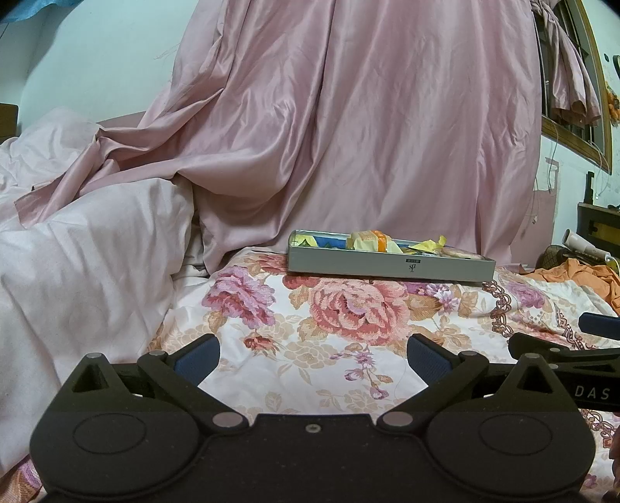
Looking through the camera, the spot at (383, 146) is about 665 millimetres away.
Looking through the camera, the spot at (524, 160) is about 656 millimetres away.
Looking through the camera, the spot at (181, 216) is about 394 millimetres away.
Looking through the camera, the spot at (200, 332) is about 362 millimetres away.
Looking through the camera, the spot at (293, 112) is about 553 millimetres away.
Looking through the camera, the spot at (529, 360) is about 74 millimetres away.
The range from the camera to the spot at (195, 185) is 434 millimetres.
